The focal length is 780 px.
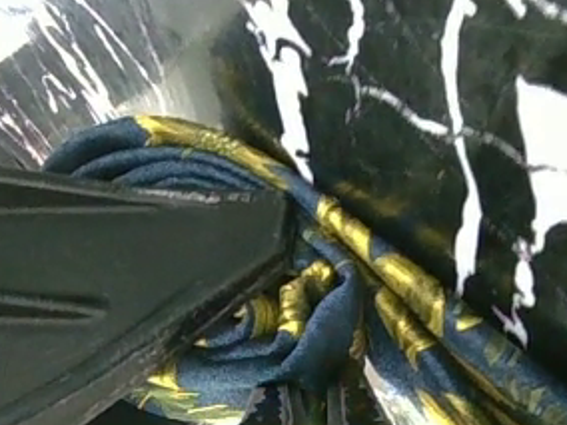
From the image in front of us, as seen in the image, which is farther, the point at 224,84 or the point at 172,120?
the point at 172,120

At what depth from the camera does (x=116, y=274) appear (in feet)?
0.455

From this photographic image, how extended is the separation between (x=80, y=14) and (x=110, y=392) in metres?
0.088

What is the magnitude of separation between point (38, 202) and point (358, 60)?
2.76 inches

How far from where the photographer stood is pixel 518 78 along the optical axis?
75mm

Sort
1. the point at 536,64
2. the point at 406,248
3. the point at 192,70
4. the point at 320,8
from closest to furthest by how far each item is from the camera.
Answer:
the point at 536,64 < the point at 320,8 < the point at 406,248 < the point at 192,70

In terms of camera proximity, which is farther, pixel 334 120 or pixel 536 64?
pixel 334 120

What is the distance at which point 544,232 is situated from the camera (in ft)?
0.292

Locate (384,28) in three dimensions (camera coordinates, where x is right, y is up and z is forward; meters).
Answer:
(0.011, 0.020, 0.088)

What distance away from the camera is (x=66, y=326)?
0.136 metres

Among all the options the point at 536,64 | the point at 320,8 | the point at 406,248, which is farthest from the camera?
the point at 406,248

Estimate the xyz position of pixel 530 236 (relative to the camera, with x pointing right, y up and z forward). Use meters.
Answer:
(0.029, -0.003, 0.092)

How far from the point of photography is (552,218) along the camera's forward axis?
8.6cm

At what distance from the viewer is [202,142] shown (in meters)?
0.154

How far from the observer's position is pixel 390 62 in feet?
0.299

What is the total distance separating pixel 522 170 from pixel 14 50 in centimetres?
21.9

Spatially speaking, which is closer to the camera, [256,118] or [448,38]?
[448,38]

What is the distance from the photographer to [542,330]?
4.13 inches

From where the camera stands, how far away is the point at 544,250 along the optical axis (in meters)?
0.092

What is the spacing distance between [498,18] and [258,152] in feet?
0.256

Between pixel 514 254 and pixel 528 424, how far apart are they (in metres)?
0.032

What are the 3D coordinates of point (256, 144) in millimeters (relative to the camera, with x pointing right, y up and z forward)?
(-5, 12, 146)

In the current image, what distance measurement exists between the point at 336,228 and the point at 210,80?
0.035 metres
